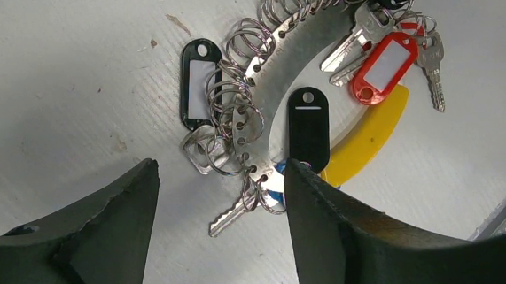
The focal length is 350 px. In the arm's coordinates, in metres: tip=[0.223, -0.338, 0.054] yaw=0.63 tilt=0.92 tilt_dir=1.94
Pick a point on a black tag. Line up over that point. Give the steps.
Black tag: at (307, 105)
Spot straight below the gripper: (201, 156)
Offset right in the picture ≈ 0.060 m
Offset up in the picture ≈ 0.028 m
Picture right, in the arm's axes = (cos(yaw), sin(yaw)) = (cos(0.63), sin(0.63)) = (0.808, 0.589)
Picture up, in the arm's axes = (-sin(yaw), cos(yaw)) = (-0.589, 0.808)
Move = offset right × picture right + offset up × picture up = 0.060 × (0.808, 0.589) + 0.028 × (-0.589, 0.808) = (0.032, 0.058) m
Target = tip + move = (0.223, -0.338) + (0.032, 0.058) = (0.255, -0.280) m
Distance to move = √(0.032² + 0.058²) = 0.066 m
Lined up to begin with (within 0.02 m)? 0.066 ≥ 0.02, so no
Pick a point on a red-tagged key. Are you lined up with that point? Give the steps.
Red-tagged key: at (391, 59)
Spot straight below the gripper: (201, 156)
Offset right in the picture ≈ 0.113 m
Offset up in the picture ≈ 0.056 m
Picture right, in the arm's axes = (cos(yaw), sin(yaw)) = (cos(0.63), sin(0.63)) = (0.808, 0.589)
Picture up, in the arm's axes = (-sin(yaw), cos(yaw)) = (-0.589, 0.808)
Move = offset right × picture right + offset up × picture up = 0.113 × (0.808, 0.589) + 0.056 × (-0.589, 0.808) = (0.058, 0.112) m
Target = tip + move = (0.223, -0.338) + (0.058, 0.112) = (0.281, -0.226) m
Distance to move = √(0.058² + 0.112²) = 0.126 m
Lined up (within 0.02 m)? 0.126 ≥ 0.02, so no
